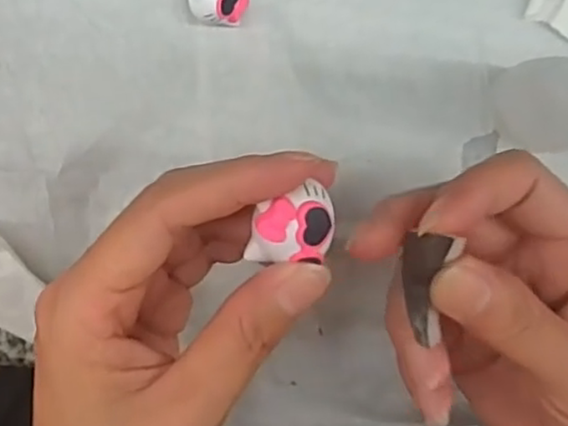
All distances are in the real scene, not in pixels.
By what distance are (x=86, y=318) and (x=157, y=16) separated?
0.130 m

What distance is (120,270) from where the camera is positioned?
6.55 inches

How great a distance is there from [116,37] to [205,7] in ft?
0.117

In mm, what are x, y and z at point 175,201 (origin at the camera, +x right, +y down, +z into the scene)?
(-27, -3, 164)

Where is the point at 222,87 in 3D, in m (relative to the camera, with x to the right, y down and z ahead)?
(-0.023, -0.048, 0.254)

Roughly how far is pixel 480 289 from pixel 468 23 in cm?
12.4

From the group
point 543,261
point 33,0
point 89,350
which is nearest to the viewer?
point 89,350

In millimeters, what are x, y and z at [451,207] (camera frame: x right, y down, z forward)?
(44, -2, 190)

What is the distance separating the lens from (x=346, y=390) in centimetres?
26.9

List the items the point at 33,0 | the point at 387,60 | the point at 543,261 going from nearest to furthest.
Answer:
the point at 543,261, the point at 33,0, the point at 387,60

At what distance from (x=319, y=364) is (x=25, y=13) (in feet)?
0.564

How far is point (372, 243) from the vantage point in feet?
0.634

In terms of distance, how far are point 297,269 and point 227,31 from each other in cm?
11.5

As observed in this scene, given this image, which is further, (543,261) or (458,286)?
(543,261)

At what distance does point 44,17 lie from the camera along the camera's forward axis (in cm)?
23.7

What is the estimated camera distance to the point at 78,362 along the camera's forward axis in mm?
167

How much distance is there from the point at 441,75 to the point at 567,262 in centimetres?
9.2

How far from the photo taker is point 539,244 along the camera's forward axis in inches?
8.24

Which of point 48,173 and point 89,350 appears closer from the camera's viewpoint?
point 89,350

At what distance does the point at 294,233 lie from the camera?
175 millimetres

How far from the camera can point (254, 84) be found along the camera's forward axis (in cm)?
25.5

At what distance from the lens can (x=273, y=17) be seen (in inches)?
10.06

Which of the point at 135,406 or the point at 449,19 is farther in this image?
the point at 449,19
